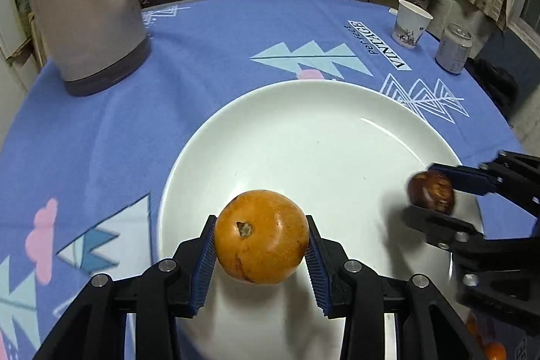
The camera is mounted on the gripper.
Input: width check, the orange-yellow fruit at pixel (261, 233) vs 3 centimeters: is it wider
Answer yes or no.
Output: Yes
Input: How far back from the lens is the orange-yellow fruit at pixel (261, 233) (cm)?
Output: 9.3 centimeters
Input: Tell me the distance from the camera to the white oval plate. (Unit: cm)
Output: 20.0 centimeters
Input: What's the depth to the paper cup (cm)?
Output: 30.0 centimeters
